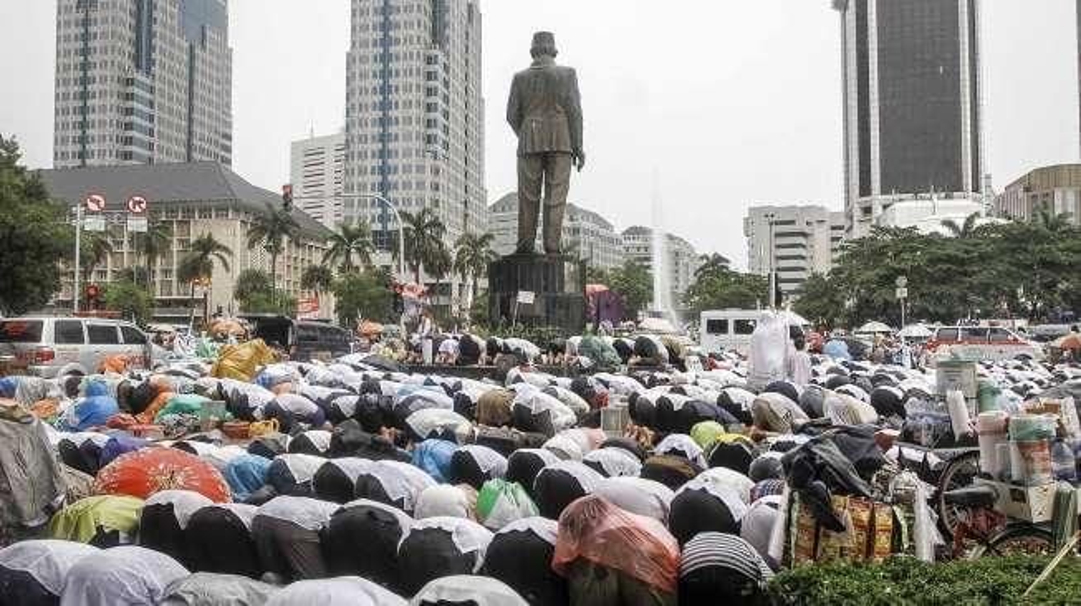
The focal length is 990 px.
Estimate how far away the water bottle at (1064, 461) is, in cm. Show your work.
Edges: (1066, 439), (1066, 481)
True size ~ 27.2 cm
Apparent size = 481 - 439 = 42 px
Distance from the camera = focal length * true size / apparent size = 990 * 27.2 / 42 = 641.1 cm
